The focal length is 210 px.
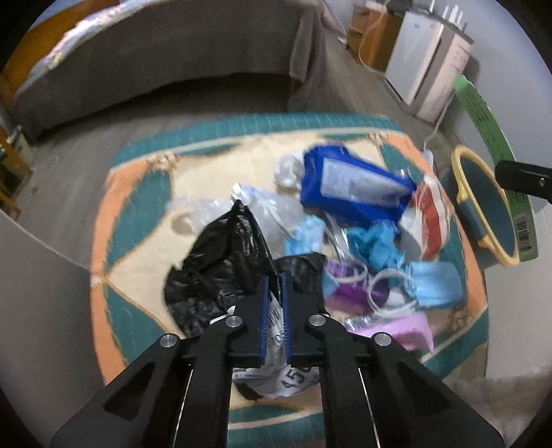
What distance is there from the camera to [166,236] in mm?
210

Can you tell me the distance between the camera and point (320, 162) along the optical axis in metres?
0.199

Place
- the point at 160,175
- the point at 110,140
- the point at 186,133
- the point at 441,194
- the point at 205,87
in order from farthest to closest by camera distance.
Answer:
the point at 205,87, the point at 110,140, the point at 186,133, the point at 160,175, the point at 441,194

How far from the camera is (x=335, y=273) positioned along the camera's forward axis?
177 mm

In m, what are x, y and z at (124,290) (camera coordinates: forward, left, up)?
(0.177, 0.161, -0.067)

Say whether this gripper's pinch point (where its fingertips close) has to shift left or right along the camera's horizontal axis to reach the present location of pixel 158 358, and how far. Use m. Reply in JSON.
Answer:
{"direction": "left", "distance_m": 0.040}

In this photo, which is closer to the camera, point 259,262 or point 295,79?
point 259,262

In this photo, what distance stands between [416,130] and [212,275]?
1046 mm

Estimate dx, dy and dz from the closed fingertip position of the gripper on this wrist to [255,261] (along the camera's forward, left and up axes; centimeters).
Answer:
(0.0, 1.3, 1.4)

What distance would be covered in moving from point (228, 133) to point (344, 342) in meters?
0.286

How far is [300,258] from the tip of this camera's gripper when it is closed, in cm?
2.3

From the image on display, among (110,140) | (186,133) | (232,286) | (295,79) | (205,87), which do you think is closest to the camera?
(232,286)

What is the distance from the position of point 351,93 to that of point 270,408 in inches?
44.26

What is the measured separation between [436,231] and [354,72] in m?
1.317

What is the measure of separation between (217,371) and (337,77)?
1.274m

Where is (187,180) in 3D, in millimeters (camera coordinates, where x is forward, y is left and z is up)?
(244, 111, 59)

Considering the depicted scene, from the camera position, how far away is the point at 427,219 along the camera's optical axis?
0.619 feet

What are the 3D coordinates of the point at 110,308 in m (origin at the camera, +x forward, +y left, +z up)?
(0.165, 0.179, -0.087)

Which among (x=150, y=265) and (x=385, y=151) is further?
(x=385, y=151)

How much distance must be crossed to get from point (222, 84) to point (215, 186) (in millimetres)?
823

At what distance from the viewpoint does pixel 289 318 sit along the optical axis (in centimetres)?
8.1

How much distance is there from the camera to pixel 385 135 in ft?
0.995

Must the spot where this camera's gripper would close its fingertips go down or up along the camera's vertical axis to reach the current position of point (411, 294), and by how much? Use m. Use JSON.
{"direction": "down", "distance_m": 0.031}

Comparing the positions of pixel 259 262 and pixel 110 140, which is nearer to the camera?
pixel 259 262

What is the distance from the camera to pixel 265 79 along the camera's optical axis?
82.3 centimetres

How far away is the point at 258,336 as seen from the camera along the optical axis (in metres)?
0.072

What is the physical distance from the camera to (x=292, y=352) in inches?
2.57
